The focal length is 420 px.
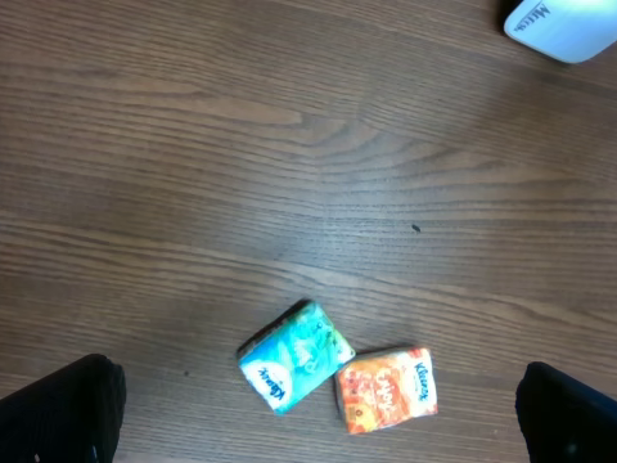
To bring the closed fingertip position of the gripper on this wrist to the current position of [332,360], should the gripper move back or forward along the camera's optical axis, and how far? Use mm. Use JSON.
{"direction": "forward", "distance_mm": 216}

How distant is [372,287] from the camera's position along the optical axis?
1.138ft

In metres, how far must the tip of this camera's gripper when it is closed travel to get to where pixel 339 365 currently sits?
0.228

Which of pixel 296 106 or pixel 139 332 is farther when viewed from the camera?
pixel 296 106

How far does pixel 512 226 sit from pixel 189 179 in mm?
280

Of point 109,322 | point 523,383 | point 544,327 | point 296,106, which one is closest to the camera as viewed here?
point 523,383

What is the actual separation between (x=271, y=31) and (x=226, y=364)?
270 mm

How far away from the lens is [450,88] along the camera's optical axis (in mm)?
364

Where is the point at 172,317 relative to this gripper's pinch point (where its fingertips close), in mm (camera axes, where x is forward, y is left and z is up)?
(227, 105, -32)

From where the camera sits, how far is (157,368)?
319 millimetres

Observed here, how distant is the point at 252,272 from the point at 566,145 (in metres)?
0.308

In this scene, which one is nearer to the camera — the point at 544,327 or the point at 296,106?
the point at 296,106

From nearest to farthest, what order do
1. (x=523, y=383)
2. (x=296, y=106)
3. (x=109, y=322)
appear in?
(x=523, y=383), (x=109, y=322), (x=296, y=106)

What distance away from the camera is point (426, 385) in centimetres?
32.1

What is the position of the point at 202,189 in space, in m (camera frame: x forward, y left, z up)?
(0.328, 0.083, 0.033)

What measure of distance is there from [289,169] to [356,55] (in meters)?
0.113

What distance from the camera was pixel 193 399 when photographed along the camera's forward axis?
322 millimetres

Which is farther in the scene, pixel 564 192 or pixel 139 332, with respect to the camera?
pixel 564 192

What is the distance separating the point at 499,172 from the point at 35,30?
391 mm

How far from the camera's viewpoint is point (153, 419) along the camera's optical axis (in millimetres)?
317

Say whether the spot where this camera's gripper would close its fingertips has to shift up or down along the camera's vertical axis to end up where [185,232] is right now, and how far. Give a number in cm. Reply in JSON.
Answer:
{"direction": "up", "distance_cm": 3.4}

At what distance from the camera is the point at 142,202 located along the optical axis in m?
0.321

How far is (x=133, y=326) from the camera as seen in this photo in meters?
0.317

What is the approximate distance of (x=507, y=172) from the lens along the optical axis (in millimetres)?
369

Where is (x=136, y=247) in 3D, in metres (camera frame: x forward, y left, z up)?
(0.319, 0.130, -0.012)

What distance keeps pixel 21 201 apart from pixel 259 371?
0.703 feet

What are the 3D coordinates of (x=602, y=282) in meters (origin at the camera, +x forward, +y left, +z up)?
(0.381, -0.275, -0.047)
